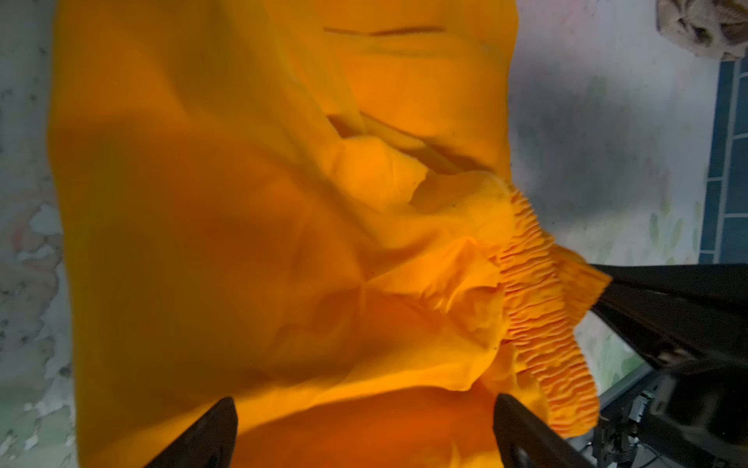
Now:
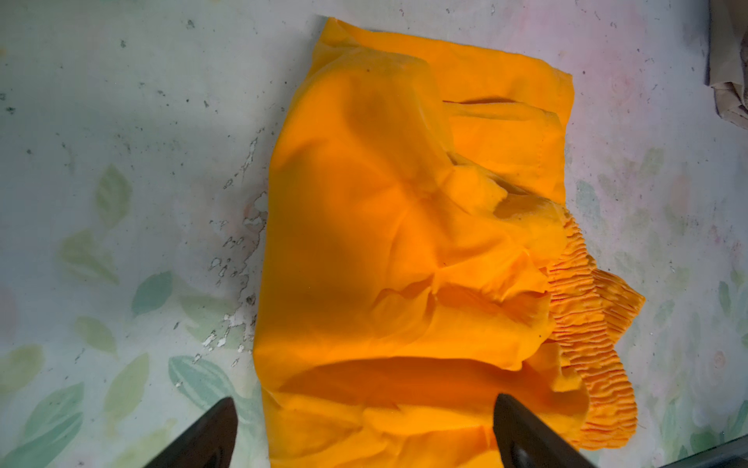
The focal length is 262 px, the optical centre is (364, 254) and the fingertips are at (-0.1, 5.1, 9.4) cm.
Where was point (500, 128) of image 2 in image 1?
[426, 70]
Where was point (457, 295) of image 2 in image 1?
[393, 310]
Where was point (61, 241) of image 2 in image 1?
out of view
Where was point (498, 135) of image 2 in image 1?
[424, 81]
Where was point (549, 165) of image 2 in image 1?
[492, 118]
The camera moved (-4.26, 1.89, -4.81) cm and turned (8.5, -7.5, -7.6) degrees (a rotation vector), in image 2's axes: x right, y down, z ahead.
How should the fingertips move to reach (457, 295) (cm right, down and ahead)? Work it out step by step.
Match in image 1: (393, 310)
Lens distortion: small
With the camera's turn undone = (393, 310) rotated by (-8.5, 7.5, 7.6) degrees = (420, 360)
Shift in y = 360 - 295 = 65 px
Pixels from centre = 360 - 254 = 106 px
Depth = (focal length * move down - pixels from centre * move ahead) / shift = (262 * 1.89 - 106 * (-4.81)) / 65 = (495.18 - (-509.86)) / 65 = 1005.04 / 65 = 15.5 cm
Right of the camera = (x - centre x) * depth / focal length = (457 - 364) * 15.5 / 262 = 5.5 cm
Down from the camera = (y - centre y) * depth / focal length = (295 - 254) * 15.5 / 262 = 2.4 cm
Offset = (right, down, depth) - fingertips = (5.5, 2.4, 15.5) - (-0.1, 5.1, 9.4) = (5.6, -2.7, 6.1) cm
Between the fingers? no
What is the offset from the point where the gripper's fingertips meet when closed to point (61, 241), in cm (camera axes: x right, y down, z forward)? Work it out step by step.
Match in image 1: out of view, so can't triangulate
Depth ~ 13.5 cm
Right of the camera = (x - centre x) * depth / focal length = (61 - 364) * 13.5 / 262 = -15.6 cm
Down from the camera = (y - centre y) * depth / focal length = (241 - 254) * 13.5 / 262 = -0.7 cm
Offset = (right, down, depth) - fingertips = (-15.6, -0.7, 13.5) - (-0.1, 5.1, 9.4) = (-15.5, -5.8, 4.1) cm
Between the fingers? no
